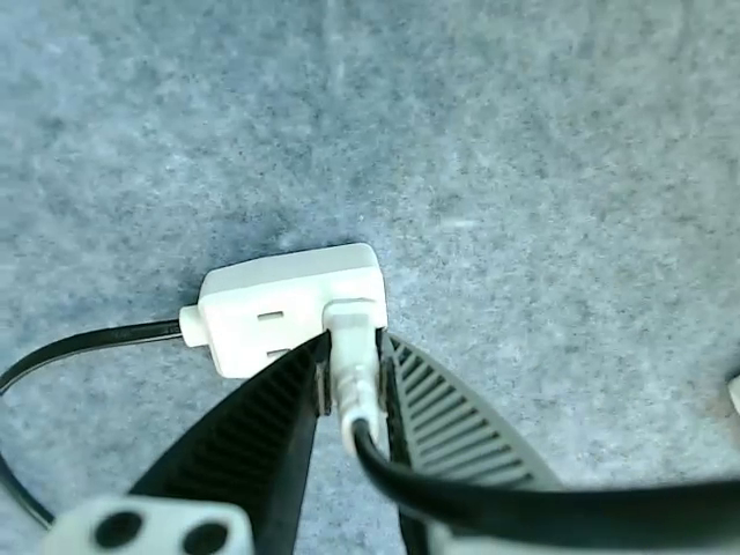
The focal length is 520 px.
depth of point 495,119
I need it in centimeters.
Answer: 15.1 cm
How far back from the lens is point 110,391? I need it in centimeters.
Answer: 17.5 cm
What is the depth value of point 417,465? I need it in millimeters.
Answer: 88 mm
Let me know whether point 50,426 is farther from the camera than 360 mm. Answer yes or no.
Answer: no
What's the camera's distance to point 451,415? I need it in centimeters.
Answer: 9.7 cm
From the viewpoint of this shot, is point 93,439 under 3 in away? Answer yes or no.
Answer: no
